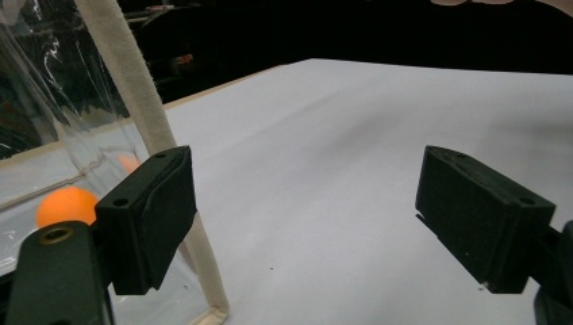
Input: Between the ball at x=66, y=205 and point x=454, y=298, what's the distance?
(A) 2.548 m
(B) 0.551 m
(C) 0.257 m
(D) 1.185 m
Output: C
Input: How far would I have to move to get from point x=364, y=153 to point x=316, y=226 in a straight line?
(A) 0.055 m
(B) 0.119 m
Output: B
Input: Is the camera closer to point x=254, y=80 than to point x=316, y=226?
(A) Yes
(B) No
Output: B
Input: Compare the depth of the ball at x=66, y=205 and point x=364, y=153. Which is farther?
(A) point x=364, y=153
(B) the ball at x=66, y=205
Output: A
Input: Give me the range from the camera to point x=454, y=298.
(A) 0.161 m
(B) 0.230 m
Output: A
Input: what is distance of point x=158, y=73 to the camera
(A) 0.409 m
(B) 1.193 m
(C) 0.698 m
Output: B
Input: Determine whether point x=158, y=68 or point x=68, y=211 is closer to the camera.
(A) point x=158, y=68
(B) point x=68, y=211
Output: B
